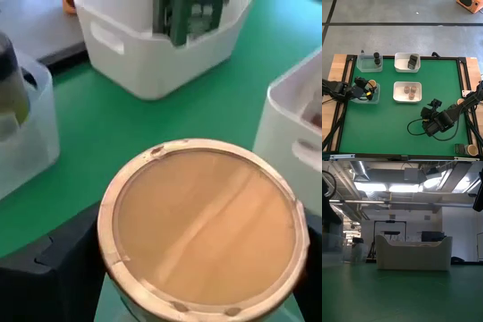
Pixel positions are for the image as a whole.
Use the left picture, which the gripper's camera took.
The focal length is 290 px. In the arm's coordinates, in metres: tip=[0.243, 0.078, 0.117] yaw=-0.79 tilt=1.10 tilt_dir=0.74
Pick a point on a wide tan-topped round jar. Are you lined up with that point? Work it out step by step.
Wide tan-topped round jar: pixel (202, 227)
Going straight down, the gripper lands at: (184, 214)
Offset right in the image: about 0.000 m
Offset up in the image: about -0.020 m
Image right, in the arm's axes = (cos(yaw), sin(yaw)) = (cos(-0.79), sin(-0.79)) = (0.704, -0.710)
Image up, in the arm's axes = (-sin(yaw), cos(yaw)) = (0.710, 0.704)
Move = offset right * image right + offset up * image up = 0.000 * (0.704, -0.710) + (-0.020) * (0.710, 0.704) = (-0.014, -0.014) m
Target = tip + move = (0.243, 0.078) + (-0.014, -0.014) = (0.229, 0.064) m
Length of the move = sqrt((-0.014)^2 + (-0.014)^2) = 0.01980 m
Lined up (within 0.02 m)? 0.01980 < 0.02, so yes
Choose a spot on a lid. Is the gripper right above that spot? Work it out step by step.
Lid: pixel (104, 235)
Going straight down, the gripper lands at: (184, 214)
Offset right in the image: about -0.026 m
Offset up in the image: about -0.022 m
Image right, in the arm's axes = (cos(yaw), sin(yaw)) = (cos(-0.79), sin(-0.79)) = (0.704, -0.710)
Image up, in the arm's axes = (-sin(yaw), cos(yaw)) = (0.710, 0.704)
Move = offset right * image right + offset up * image up = -0.026 * (0.704, -0.710) + (-0.022) * (0.710, 0.704) = (-0.034, 0.003) m
Target = tip + move = (0.243, 0.078) + (-0.034, 0.003) = (0.209, 0.081) m
Length of the move = sqrt((-0.034)^2 + 0.003^2) = 0.034 m
Lined up (within 0.02 m)? 0.034 >= 0.02, so no
